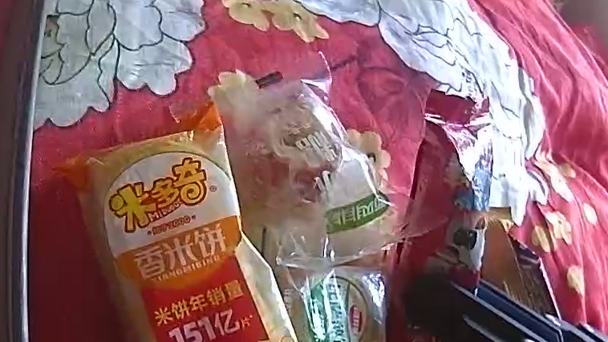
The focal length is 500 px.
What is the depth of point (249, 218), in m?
0.147
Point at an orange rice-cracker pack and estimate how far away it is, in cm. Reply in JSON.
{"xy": [205, 318], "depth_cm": 11.7}
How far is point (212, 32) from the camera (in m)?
0.178
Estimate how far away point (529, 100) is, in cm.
27.7
